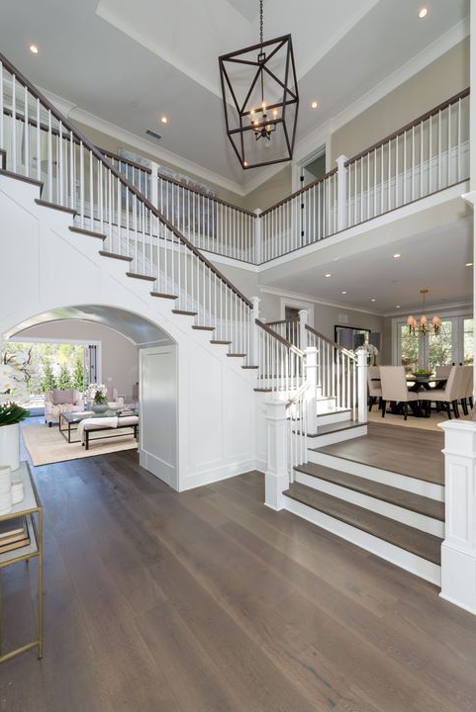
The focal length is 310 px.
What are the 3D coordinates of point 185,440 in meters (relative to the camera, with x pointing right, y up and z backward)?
(-0.65, -1.06, -3.82)

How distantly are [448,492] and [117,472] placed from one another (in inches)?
163

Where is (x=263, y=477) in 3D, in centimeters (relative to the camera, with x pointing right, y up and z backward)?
(35, -167, -417)

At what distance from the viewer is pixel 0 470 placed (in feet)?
5.35

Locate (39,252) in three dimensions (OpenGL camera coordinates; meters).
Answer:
(-1.79, 0.93, -2.84)

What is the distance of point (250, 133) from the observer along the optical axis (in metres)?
6.95

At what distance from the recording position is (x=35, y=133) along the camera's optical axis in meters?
4.59

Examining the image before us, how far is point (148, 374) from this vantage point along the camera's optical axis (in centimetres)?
456

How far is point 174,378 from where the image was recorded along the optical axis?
3.87 metres

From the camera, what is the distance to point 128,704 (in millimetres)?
1357

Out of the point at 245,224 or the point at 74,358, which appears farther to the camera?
the point at 74,358

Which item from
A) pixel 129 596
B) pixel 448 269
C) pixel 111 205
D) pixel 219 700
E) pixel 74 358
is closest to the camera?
pixel 219 700

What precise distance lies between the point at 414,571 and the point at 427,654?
2.29ft

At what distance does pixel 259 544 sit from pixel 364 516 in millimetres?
946

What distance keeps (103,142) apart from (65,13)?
191 cm

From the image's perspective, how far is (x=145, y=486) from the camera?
3.95m

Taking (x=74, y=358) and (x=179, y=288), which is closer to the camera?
(x=179, y=288)

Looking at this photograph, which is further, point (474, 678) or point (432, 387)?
point (432, 387)

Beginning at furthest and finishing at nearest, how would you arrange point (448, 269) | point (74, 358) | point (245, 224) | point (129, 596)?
point (74, 358), point (245, 224), point (448, 269), point (129, 596)

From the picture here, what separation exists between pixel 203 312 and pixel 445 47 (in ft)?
18.0

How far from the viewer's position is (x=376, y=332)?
9273 mm

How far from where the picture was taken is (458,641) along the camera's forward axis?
5.36 feet

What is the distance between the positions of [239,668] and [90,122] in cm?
807
